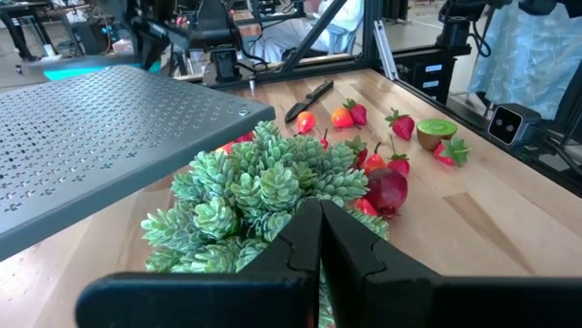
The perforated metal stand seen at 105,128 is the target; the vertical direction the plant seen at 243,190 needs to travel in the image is up.
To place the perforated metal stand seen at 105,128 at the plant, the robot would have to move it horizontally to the right in the image.
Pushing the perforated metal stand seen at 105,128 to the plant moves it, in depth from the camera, closer
